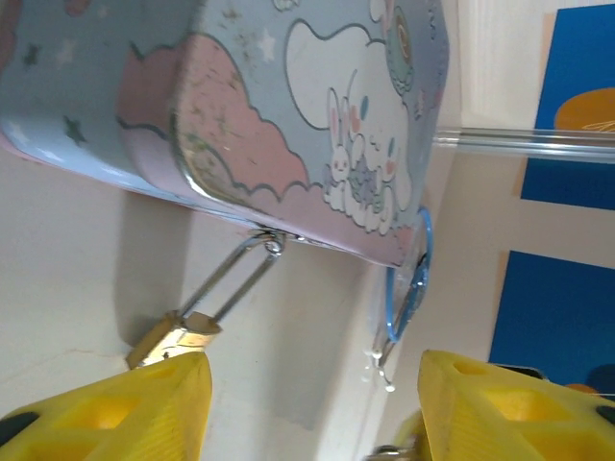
Comparing the point at (490,135) and the padlock at (170,340), the more distant object is the point at (490,135).
The estimated depth of the point at (99,220) from the camera is 12.8 cm.
In the real scene, the point at (99,220) and the padlock at (170,340) are separated by 5.0 cm, point to point.
